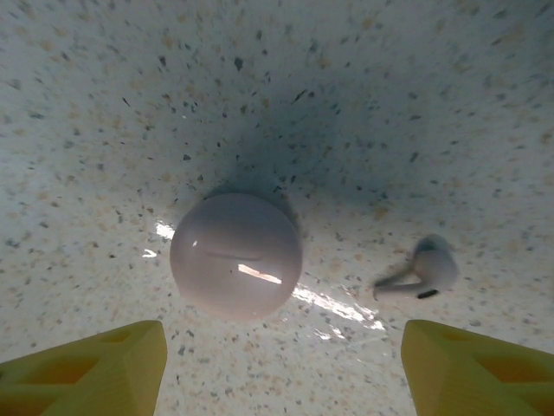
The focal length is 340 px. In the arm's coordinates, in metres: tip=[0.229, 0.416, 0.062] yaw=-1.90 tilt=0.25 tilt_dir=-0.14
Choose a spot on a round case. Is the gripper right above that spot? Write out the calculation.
Round case: at (235, 253)
Going straight down, the gripper lands at: (287, 287)
Error right in the image: about -0.017 m
Error up in the image: about 0.014 m
Image right, in the arm's axes = (cos(yaw), sin(yaw)) = (cos(-1.90), sin(-1.90)) = (-0.323, -0.946)
Image up, in the arm's axes = (-sin(yaw), cos(yaw)) = (0.946, -0.323)
Move = error right * image right + error up * image up = -0.017 * (-0.323, -0.946) + 0.014 * (0.946, -0.323) = (0.019, 0.012) m
Goal = tip + move = (0.229, 0.416) + (0.019, 0.012) = (0.248, 0.428) m
Length of the move = sqrt(0.019^2 + 0.012^2) = 0.022 m
Lined up (within 0.02 m)? 0.022 >= 0.02, so no
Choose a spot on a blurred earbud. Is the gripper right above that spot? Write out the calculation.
Blurred earbud: at (424, 273)
Going straight down, the gripper lands at: (287, 287)
Error right in the image: about 0.053 m
Error up in the image: about 0.001 m
Image right, in the arm's axes = (cos(yaw), sin(yaw)) = (cos(-1.90), sin(-1.90)) = (-0.323, -0.946)
Image up, in the arm's axes = (-sin(yaw), cos(yaw)) = (0.946, -0.323)
Move = error right * image right + error up * image up = 0.053 * (-0.323, -0.946) + 0.001 * (0.946, -0.323) = (-0.016, -0.050) m
Goal = tip + move = (0.229, 0.416) + (-0.016, -0.050) = (0.213, 0.366) m
Length of the move = sqrt((-0.016)^2 + (-0.050)^2) = 0.052 m
Lined up (within 0.02 m)? 0.052 >= 0.02, so no
